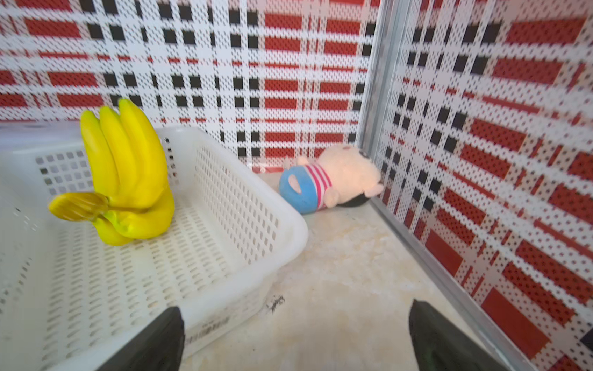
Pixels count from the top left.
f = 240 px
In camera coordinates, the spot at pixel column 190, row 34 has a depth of 41.4 cm.
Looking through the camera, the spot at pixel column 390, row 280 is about 29.4 cm away.
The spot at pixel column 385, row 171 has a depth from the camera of 52.6 cm.
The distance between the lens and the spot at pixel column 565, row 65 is 23.1 cm.
